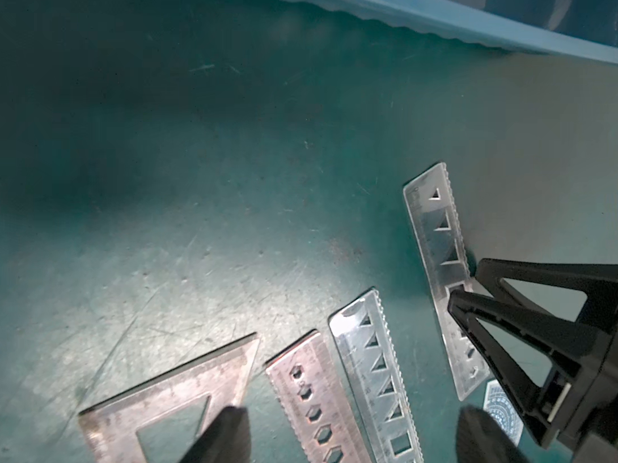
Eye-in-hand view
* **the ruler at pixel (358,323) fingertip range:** 10.7 cm.
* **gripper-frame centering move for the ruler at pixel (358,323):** Right 0.2 cm, then down 5.1 cm.
